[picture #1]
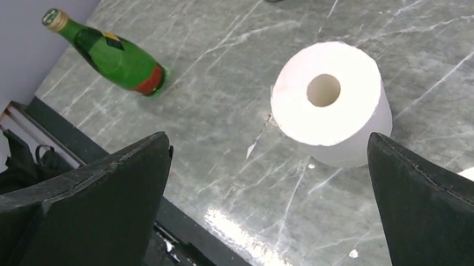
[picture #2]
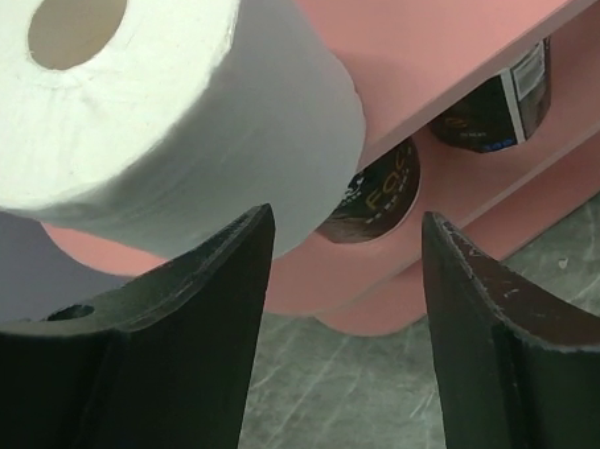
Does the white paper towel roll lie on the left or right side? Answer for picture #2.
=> left
